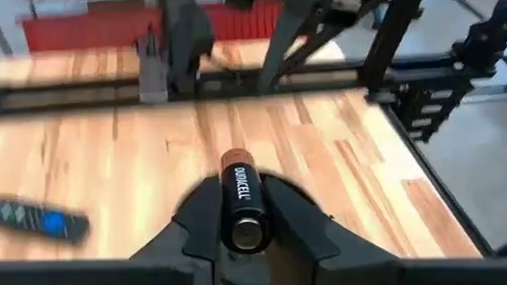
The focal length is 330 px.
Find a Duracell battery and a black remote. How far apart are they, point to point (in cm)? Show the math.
Duracell battery: pixel (245, 227), depth ≈ 8.2 cm
Black remote: pixel (16, 214), depth ≈ 44.9 cm
Difference in the image plane ≈ 28.7 cm
Depth difference = 44.9 − 8.2 = 36.7 cm
Total distance = √(difference in the image plane² + depth difference²) = √(28.7² + 36.7²) = 46.6 cm
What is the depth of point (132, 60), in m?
0.706
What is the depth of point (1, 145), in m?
0.557
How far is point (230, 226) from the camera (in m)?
0.083
